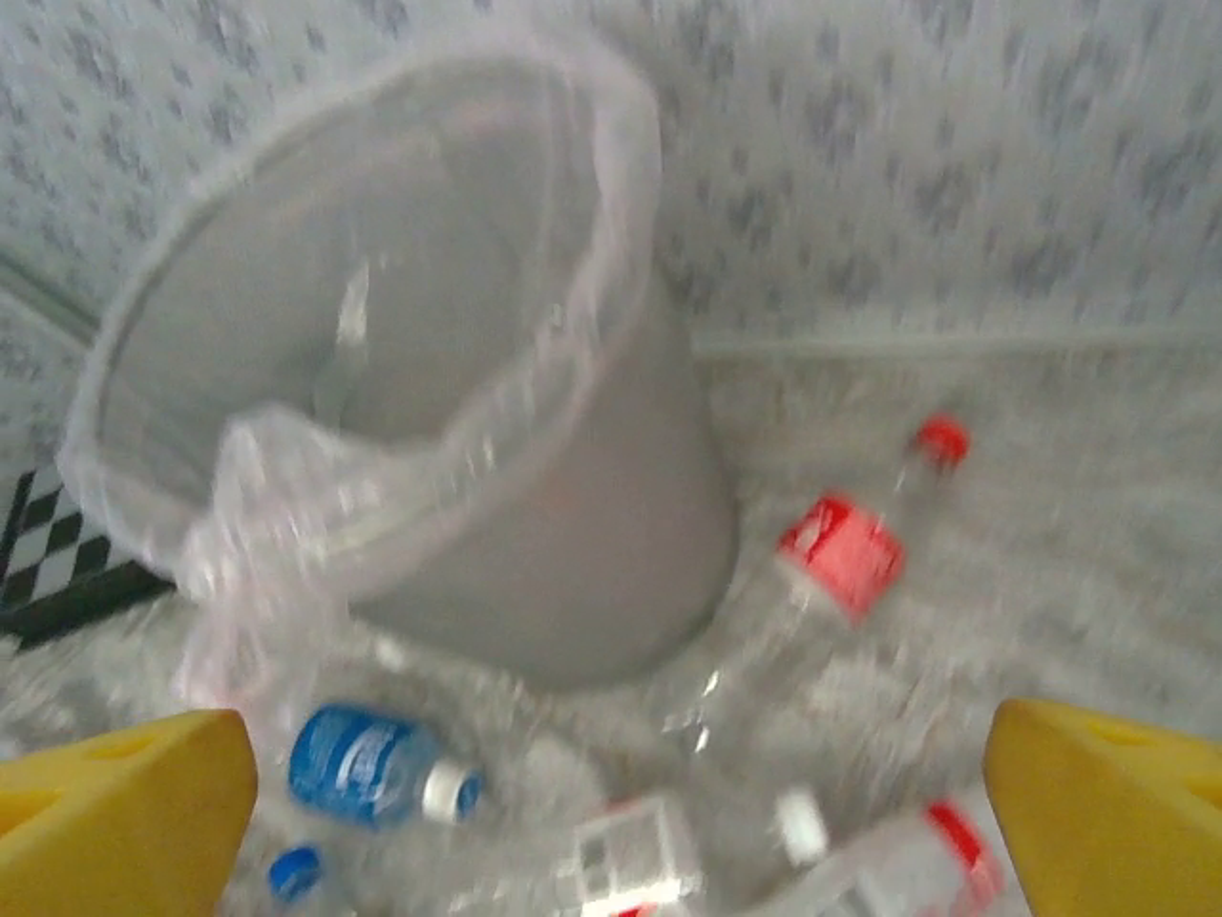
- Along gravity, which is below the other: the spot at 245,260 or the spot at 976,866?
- The spot at 976,866.
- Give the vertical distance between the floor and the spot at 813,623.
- Approximately 0.0 in.
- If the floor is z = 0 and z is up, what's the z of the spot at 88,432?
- Approximately 11.1 in.
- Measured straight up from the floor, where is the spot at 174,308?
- Approximately 10.4 in.
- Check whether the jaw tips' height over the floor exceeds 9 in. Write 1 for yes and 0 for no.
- 1.
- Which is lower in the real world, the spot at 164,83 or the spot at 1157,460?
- The spot at 1157,460.
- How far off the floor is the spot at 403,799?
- Approximately 1.7 in.
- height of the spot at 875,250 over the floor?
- Approximately 2.4 in.
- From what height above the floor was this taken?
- Approximately 17.7 in.
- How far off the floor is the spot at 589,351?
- Approximately 11.2 in.
